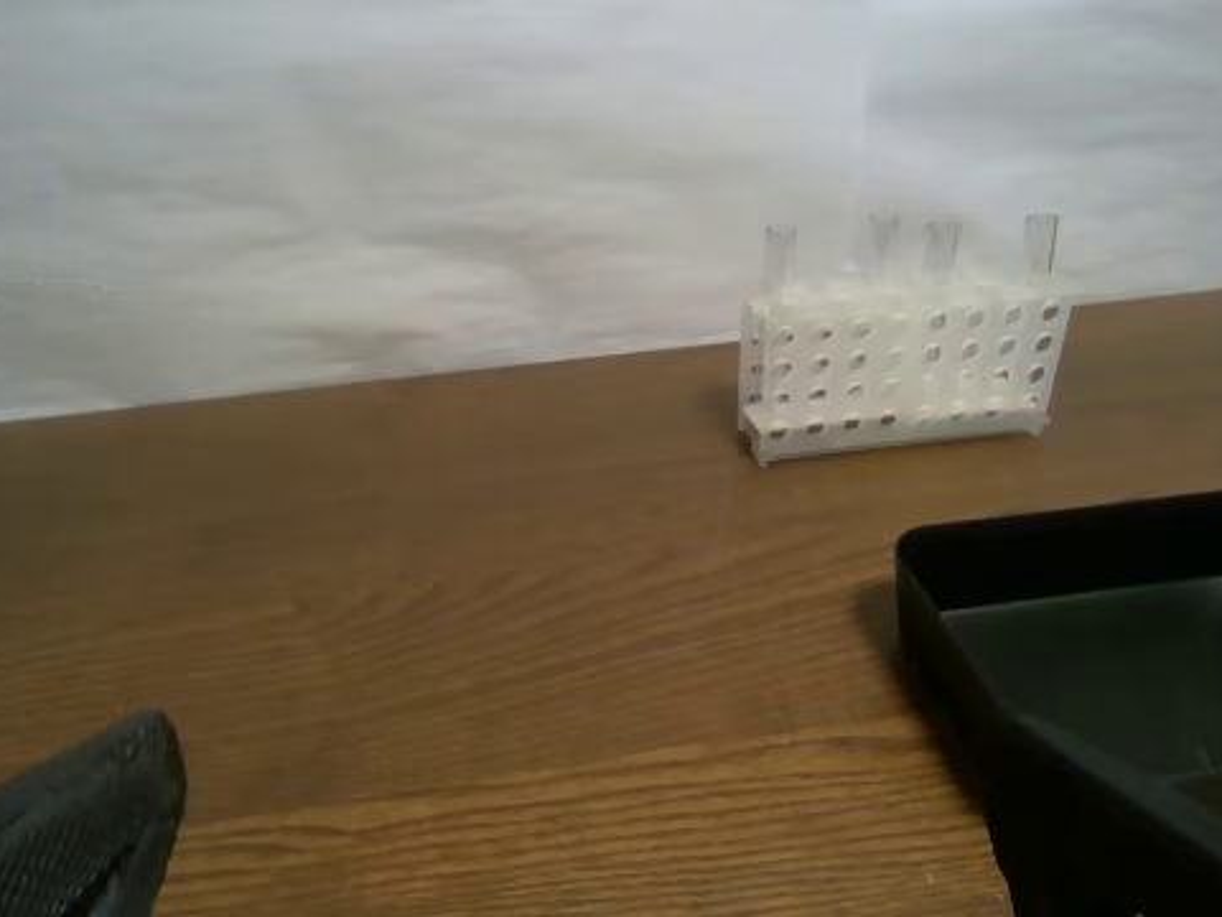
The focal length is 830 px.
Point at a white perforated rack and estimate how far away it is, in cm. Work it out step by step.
Position in the image: (892, 360)
Opposite edges: (740, 346), (1066, 331)
Apparent size = √((1066 - 740)² + (346 - 331)²) = 326 px
Physical size ≈ 18.5 cm
Distance from the camera = focal length · physical size / apparent size = 830 · 18.5 / 326 = 47.1 cm
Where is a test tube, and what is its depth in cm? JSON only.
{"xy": [780, 233], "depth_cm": 59.7}
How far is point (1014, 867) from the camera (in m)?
0.090
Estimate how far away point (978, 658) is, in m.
0.345
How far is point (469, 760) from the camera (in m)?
0.316
